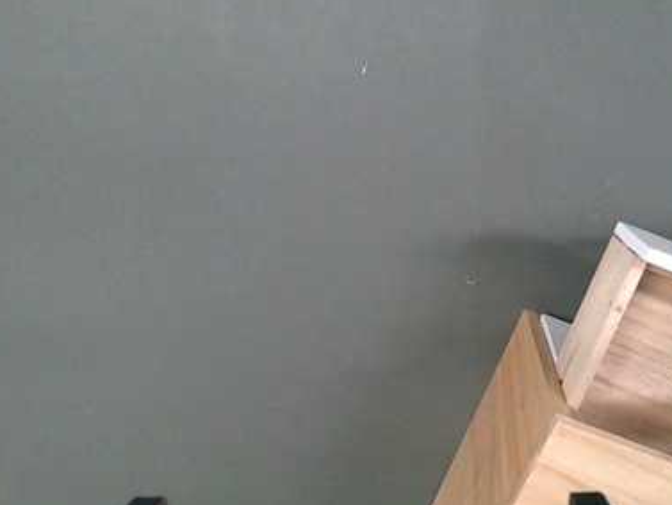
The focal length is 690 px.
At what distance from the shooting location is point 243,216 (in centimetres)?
63.0

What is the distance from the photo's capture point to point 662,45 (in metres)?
0.536

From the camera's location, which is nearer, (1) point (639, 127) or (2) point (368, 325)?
(1) point (639, 127)

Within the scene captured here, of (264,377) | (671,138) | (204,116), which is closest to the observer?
(671,138)

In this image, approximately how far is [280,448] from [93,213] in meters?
0.282

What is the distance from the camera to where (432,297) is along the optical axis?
2.036 feet

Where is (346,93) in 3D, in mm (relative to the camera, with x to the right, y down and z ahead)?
(10, -133, 588)

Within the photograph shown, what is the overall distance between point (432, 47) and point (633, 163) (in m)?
0.195

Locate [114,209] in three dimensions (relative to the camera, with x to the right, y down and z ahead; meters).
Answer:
(-0.196, -0.038, 0.648)

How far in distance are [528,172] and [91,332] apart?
1.424 ft

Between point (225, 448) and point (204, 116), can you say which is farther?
point (225, 448)

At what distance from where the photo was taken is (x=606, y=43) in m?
0.544

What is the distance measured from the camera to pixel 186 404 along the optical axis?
688 millimetres

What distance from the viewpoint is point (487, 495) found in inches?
19.80

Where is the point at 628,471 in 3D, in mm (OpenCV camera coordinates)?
(183, 138, 410)

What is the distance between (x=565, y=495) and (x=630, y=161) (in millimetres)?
290

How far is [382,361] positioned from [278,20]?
0.311 m

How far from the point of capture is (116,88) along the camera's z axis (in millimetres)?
619

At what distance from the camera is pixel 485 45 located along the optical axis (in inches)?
22.04

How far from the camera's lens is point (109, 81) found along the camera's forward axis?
2.030 ft

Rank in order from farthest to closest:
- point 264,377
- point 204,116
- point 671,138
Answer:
point 264,377, point 204,116, point 671,138

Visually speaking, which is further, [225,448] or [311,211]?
[225,448]

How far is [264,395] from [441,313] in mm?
190
